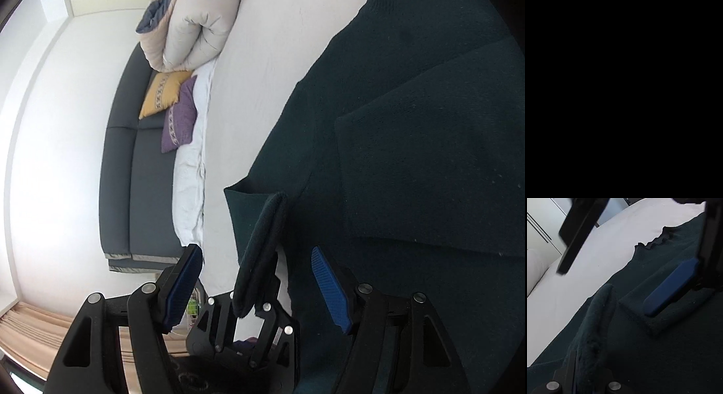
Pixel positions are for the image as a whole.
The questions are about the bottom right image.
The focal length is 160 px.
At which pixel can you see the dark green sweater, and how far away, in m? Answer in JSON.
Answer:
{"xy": [699, 367], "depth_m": 0.115}

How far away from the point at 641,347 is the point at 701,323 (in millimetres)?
68

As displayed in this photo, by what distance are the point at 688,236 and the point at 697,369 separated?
249 millimetres

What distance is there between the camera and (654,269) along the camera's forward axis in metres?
0.252

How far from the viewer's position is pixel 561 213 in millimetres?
1945

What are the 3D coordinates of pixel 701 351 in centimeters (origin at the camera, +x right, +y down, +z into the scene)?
(7.1, 4.5, 12.6)

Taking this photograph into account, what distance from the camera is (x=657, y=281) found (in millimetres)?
221

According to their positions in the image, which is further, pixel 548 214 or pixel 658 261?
pixel 548 214

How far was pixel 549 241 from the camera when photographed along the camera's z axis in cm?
200.6

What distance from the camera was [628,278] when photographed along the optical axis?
275mm

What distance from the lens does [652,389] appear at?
4.73 inches

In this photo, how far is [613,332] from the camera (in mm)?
193

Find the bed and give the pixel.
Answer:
(541, 315)

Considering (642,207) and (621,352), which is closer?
(621,352)

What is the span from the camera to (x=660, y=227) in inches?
16.36

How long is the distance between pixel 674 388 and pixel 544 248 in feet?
7.719

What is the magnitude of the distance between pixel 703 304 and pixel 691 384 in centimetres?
8.6

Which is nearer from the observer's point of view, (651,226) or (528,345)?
(528,345)

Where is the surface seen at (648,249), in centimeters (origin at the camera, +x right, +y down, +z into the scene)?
(5.2, -9.7, 32.4)
